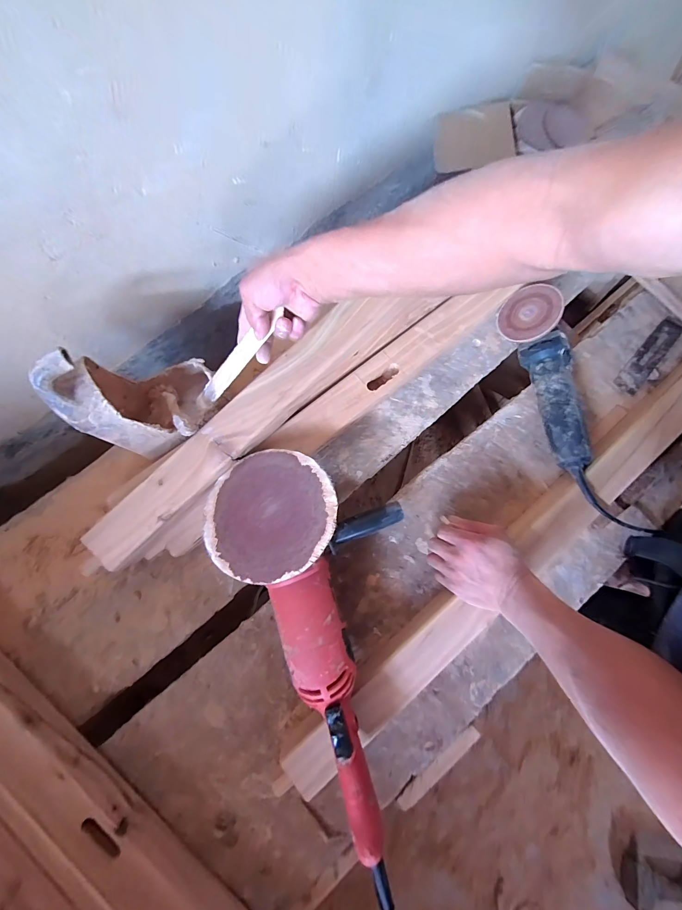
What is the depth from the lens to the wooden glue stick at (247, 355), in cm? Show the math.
Edges: (281, 307), (203, 402)
Actual span parallel to the image plane: about 16.3 cm
Apparent span = sqrt((281 - 203)^2 + (402 - 307)^2) = 123 px
Focal length: about 340 px
Depth = focal length * actual span / apparent span = 340 * 16.3 / 123 = 45.1 cm
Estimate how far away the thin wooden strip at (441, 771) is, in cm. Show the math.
Edges: (476, 728), (398, 807)
Actual span parallel to the image plane: about 15.9 cm
Apparent span = sqrt((476 - 398)^2 + (807 - 728)^2) = 111 px
Depth = focal length * actual span / apparent span = 340 * 15.9 / 111 = 48.7 cm
